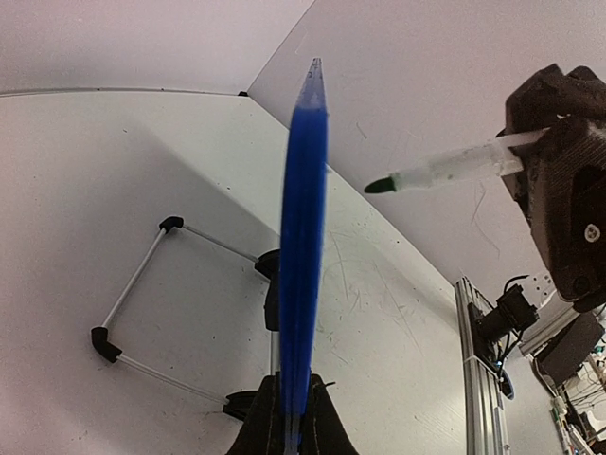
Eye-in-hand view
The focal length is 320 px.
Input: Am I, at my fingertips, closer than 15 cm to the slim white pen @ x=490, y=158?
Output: Yes
